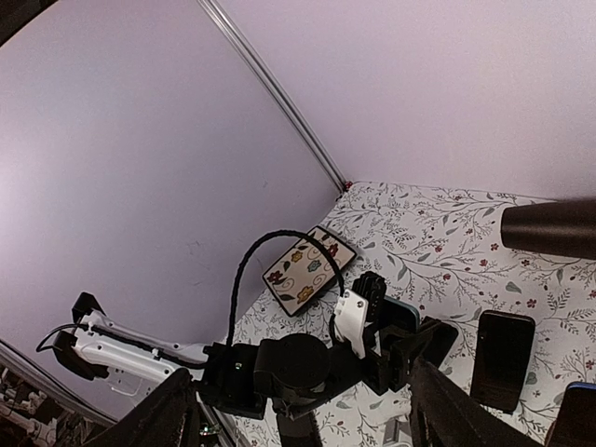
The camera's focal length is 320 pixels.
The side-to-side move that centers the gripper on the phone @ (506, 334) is 236 mm to the right.
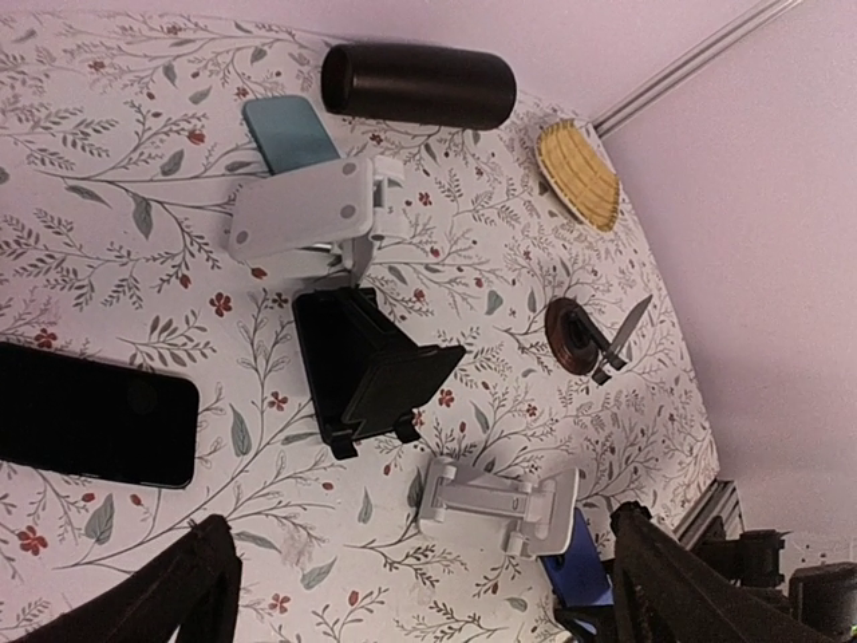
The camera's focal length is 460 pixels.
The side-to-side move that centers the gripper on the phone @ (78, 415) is 209 mm to the left.
